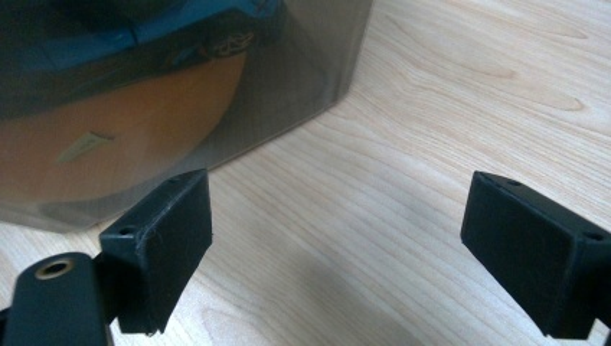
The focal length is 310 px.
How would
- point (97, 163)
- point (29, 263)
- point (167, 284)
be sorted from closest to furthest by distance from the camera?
point (167, 284) → point (97, 163) → point (29, 263)

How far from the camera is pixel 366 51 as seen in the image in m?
0.218

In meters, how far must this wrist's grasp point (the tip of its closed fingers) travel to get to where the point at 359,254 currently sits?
0.057

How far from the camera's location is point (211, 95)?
0.423 ft

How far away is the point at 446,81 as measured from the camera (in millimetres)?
202

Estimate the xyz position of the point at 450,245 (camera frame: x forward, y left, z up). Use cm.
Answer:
(15.4, -7.2, -3.6)

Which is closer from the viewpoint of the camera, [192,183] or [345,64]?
[192,183]

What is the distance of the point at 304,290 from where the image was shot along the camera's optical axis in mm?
148

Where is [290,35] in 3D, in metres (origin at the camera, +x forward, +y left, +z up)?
(0.126, 0.006, 0.056)

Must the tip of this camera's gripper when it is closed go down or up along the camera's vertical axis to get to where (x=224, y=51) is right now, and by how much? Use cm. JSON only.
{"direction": "up", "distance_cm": 5.1}

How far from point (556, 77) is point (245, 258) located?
0.223 m

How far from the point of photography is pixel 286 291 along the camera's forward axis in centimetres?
14.8

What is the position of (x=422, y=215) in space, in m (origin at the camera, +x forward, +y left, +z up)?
(0.162, -0.061, -0.022)

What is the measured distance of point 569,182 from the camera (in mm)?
166

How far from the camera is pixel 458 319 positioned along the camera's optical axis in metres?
0.139

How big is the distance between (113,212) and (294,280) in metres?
0.098

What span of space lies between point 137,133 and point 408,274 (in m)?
0.134

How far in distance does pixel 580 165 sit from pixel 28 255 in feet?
0.973

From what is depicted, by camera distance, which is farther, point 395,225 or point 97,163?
point 395,225

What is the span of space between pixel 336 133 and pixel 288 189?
0.045m

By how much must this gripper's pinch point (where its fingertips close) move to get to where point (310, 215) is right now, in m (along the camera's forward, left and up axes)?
(0.052, 0.006, -0.016)

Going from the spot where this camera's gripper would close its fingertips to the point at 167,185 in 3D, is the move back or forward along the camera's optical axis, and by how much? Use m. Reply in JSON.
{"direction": "back", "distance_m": 0.027}

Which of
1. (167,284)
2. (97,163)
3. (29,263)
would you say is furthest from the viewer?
(29,263)

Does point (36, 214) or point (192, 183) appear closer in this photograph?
point (192, 183)

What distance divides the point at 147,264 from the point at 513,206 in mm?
86

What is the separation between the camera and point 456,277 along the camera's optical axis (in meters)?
0.147

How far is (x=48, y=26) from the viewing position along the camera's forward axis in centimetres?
7.8
